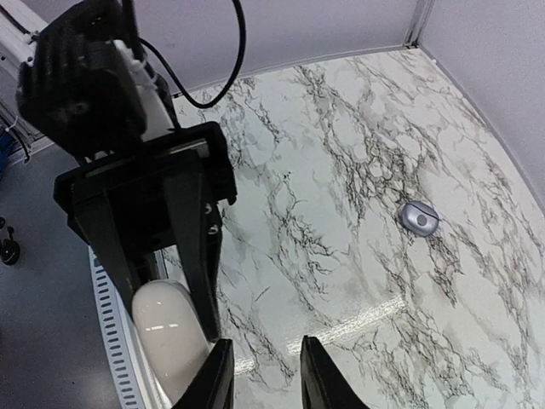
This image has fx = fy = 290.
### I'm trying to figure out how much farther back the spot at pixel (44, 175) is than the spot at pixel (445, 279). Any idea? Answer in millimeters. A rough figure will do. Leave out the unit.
100

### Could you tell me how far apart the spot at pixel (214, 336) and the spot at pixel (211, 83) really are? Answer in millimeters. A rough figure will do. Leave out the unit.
582

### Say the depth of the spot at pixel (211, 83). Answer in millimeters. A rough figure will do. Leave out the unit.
596

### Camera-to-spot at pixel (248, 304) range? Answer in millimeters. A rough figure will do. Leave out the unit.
381

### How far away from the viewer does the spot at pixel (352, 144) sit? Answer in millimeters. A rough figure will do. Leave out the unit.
489

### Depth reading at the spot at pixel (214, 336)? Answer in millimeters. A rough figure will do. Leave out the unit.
117

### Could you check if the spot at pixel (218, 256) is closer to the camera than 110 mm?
No

